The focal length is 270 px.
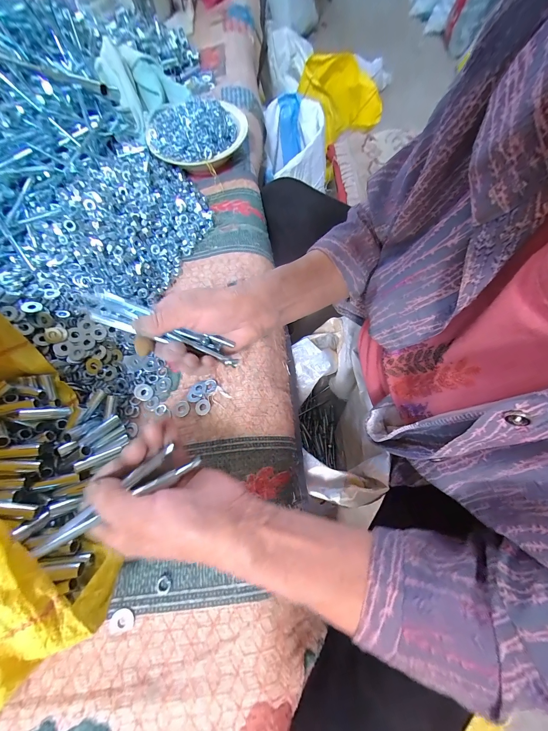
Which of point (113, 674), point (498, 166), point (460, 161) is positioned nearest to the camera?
point (498, 166)

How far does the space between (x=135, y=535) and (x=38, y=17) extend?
2.649ft

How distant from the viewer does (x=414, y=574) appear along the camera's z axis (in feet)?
0.630

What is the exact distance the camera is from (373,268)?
1.083ft

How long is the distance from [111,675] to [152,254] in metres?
0.448

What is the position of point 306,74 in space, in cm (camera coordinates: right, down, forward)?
(9.8, -86.9, 80.9)

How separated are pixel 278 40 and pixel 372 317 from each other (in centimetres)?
122.8

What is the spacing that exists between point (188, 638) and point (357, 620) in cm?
14.7

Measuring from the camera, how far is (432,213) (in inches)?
9.11

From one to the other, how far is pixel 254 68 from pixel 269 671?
3.917 feet

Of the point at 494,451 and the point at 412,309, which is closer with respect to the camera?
the point at 494,451

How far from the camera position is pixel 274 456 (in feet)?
0.978

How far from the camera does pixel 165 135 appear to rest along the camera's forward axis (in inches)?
17.59

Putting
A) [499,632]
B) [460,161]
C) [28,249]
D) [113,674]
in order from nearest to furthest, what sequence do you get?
[499,632] < [460,161] < [113,674] < [28,249]

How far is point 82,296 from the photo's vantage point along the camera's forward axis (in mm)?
338

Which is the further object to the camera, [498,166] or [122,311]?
[122,311]

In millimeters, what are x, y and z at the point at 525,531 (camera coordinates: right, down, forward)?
(159, 105, 172)

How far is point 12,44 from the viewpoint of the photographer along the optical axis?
0.444 m

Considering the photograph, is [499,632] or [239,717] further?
[239,717]

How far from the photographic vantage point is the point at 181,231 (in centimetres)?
40.6

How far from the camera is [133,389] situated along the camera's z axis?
1.059 feet

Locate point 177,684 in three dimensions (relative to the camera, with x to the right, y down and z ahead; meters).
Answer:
(-0.076, 0.252, 0.214)

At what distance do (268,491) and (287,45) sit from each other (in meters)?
1.446
